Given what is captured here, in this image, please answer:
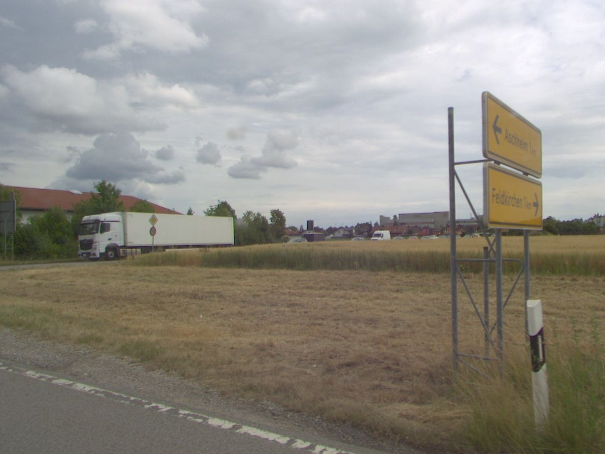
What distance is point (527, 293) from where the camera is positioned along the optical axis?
470 inches

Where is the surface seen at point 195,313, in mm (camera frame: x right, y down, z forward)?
(-2237, 1756, 10205)

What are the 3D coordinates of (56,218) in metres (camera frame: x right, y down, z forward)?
(-25.72, -0.88, 52.32)

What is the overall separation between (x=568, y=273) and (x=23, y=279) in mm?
20431

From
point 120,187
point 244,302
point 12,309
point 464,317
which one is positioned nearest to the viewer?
point 464,317

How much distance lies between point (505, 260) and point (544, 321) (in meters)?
11.0

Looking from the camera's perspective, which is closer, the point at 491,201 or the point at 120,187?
the point at 491,201

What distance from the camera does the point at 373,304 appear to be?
10823 mm

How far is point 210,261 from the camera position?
2635 centimetres

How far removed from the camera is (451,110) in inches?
195

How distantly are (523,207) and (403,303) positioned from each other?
6579 mm

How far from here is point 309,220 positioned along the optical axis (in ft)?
249

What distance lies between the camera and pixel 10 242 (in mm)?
45354

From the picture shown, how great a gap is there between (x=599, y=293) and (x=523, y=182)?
930 centimetres

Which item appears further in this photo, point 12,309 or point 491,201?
point 12,309

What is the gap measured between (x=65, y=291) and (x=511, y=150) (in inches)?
557

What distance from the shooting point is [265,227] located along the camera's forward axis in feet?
256

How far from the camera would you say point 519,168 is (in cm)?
492

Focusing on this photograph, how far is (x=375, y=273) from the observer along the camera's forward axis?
1891 centimetres

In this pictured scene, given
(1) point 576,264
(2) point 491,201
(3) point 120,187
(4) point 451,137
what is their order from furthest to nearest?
(3) point 120,187
(1) point 576,264
(4) point 451,137
(2) point 491,201

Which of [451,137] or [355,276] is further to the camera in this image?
[355,276]

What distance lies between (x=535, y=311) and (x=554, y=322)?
1.17 metres

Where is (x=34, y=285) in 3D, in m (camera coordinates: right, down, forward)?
(-8.94, 1.90, 16.76)
